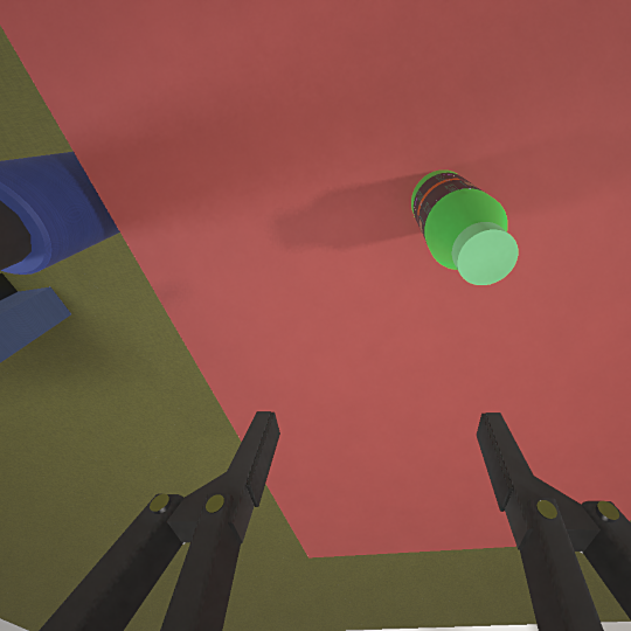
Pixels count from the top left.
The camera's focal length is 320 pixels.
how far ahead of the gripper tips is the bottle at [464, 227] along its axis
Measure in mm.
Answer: Close to 93 millimetres.
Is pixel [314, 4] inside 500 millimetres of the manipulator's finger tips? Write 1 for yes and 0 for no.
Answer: 1
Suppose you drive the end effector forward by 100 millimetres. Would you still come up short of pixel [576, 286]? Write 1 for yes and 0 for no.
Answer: 1
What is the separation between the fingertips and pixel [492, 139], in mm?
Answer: The gap is 235 millimetres.
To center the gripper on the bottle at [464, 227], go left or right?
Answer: Right for the bottle at [464, 227].
